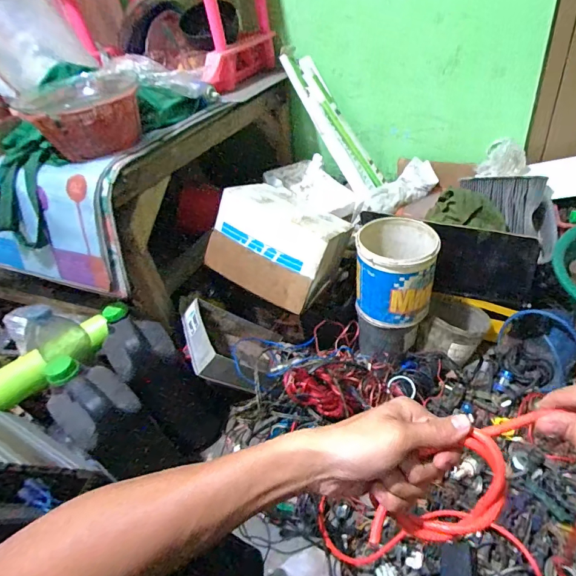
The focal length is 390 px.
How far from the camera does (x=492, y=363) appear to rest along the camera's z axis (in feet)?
3.01

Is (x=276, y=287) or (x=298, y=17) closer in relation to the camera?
(x=276, y=287)

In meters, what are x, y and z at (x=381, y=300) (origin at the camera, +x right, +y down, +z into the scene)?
(0.213, 0.025, 0.838)

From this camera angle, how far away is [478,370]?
36.50 inches

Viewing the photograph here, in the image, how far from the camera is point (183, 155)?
2.823ft

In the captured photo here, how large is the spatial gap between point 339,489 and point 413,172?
1.00 meters

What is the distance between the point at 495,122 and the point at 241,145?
689 millimetres

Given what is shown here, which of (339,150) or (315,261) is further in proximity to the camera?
(339,150)

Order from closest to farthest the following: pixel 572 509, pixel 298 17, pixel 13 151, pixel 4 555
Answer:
pixel 4 555, pixel 572 509, pixel 13 151, pixel 298 17

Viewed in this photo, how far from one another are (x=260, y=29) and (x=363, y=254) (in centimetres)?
71.8

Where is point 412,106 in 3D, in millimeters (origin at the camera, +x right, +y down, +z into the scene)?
(354, -509, 1021)

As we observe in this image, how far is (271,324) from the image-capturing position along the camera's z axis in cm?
109.4

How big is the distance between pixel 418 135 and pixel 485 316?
546mm

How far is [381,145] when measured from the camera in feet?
3.71

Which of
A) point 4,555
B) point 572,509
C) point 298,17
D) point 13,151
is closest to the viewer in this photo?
point 4,555

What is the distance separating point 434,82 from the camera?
38.21 inches

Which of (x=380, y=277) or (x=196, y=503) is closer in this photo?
(x=196, y=503)

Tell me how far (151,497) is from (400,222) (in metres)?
0.75

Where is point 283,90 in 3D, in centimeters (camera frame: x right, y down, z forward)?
(-0.5, -58.2, 111.6)

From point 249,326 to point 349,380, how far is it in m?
0.32

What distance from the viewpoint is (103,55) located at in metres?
1.09

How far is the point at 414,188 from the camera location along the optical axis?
109.2cm

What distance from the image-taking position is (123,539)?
0.936 feet
